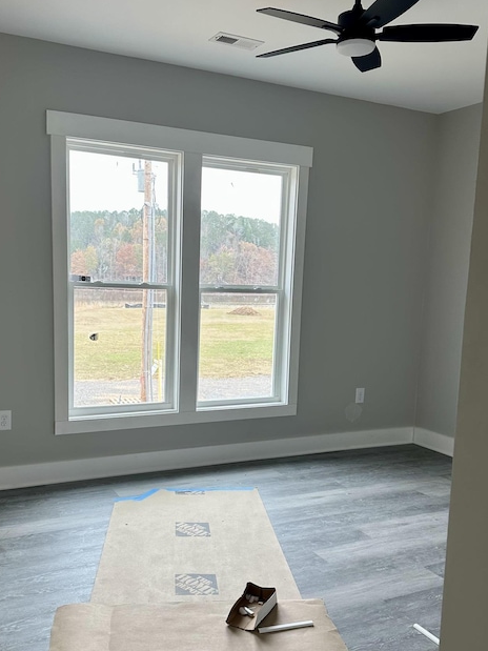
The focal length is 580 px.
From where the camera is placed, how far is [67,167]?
3671mm

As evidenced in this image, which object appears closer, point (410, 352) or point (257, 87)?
point (257, 87)

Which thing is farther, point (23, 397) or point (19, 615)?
point (23, 397)

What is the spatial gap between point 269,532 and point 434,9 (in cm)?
286

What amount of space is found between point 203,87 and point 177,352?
182 centimetres

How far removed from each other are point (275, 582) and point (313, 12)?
2860 mm

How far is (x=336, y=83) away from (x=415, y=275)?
174 cm

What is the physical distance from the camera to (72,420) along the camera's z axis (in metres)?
3.76

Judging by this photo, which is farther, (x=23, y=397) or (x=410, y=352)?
(x=410, y=352)

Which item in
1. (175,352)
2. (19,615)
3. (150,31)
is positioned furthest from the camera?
(175,352)

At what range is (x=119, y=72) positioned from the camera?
3.78 meters

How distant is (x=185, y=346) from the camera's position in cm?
411

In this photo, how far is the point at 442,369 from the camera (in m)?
5.04

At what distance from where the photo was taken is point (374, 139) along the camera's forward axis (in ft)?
15.8

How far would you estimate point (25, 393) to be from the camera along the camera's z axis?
11.9 ft

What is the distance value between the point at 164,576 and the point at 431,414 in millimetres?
3227

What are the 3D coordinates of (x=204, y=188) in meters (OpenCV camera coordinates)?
(-0.28, -0.96, 4.19)

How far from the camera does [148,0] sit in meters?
2.98

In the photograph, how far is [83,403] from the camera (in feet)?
12.7

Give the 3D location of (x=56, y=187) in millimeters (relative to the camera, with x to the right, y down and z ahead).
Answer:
(-1165, -850, 3619)

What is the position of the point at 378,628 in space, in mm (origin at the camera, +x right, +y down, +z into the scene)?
(534, 1207, 2295)

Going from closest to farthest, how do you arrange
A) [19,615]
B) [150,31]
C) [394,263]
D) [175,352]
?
1. [19,615]
2. [150,31]
3. [175,352]
4. [394,263]

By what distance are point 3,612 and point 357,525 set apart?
6.29 feet
